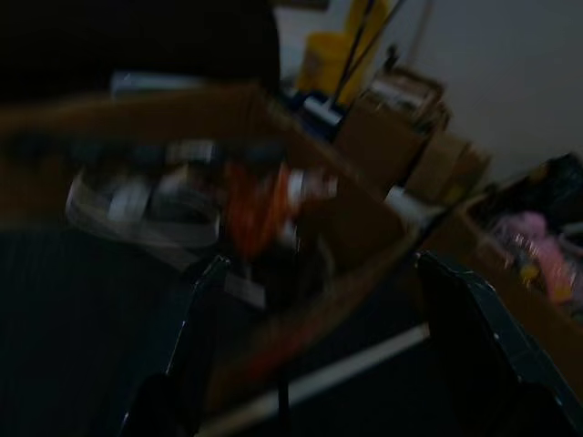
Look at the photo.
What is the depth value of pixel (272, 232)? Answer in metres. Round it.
0.36m.
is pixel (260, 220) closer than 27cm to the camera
No.
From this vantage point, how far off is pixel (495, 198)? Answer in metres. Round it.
0.91m.
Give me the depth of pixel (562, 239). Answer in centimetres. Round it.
85cm.
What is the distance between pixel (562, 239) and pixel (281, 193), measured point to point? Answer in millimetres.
813mm.
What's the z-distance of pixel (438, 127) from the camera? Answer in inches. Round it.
45in.
